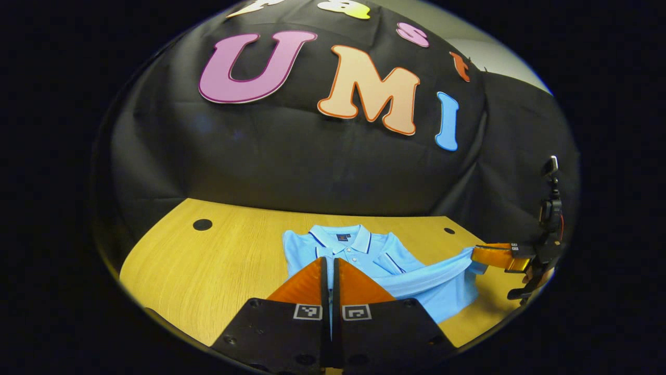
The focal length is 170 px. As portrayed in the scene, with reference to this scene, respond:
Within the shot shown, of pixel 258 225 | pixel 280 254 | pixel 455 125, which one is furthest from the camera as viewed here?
pixel 455 125

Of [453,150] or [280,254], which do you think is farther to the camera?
[453,150]

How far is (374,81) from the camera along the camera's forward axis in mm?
370

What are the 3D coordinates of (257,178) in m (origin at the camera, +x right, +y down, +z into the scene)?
(-0.204, -0.041, 0.415)

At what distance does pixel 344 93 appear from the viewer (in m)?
0.37

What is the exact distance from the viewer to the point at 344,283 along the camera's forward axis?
96mm

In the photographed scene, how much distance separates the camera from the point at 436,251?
15.07 inches

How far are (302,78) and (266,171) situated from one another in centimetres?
29.4

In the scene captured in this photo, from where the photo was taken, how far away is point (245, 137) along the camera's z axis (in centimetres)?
35.8

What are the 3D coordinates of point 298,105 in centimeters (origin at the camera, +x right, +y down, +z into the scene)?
(-8.6, -24.2, 35.8)

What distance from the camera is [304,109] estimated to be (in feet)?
1.20

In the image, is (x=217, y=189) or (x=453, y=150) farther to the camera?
(x=453, y=150)

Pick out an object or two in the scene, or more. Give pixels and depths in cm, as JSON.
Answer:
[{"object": "light blue shirt", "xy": [363, 260], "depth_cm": 32.8}, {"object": "wooden bench", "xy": [218, 260], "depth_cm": 23.1}]

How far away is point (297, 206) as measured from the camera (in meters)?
0.48

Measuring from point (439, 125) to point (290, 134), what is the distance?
0.52 metres

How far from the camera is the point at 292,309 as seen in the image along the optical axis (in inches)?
2.38

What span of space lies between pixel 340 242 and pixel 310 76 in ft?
1.59

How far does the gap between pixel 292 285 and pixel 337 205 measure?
42.2cm
